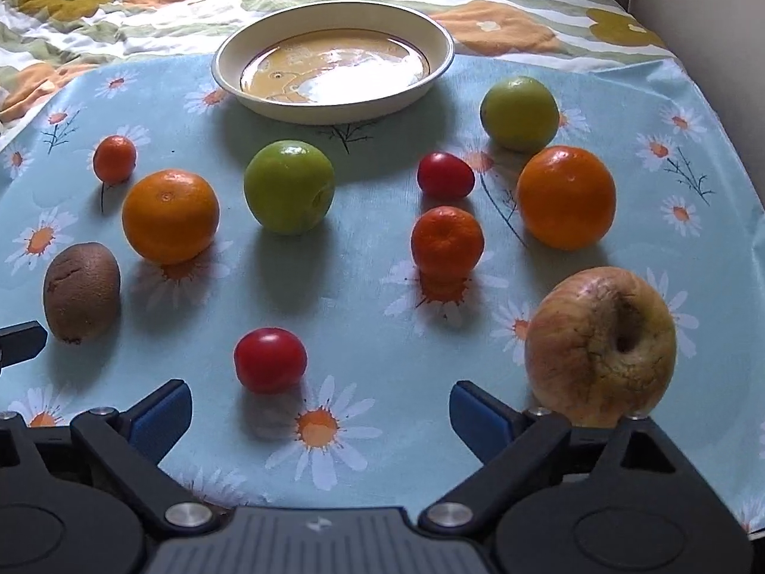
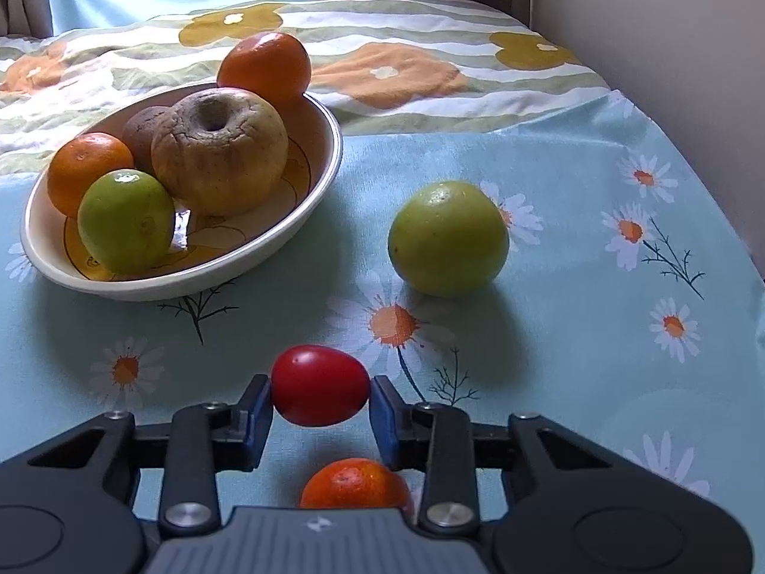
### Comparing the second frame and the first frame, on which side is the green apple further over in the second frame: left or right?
Right

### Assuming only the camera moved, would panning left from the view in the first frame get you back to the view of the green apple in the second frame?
Yes

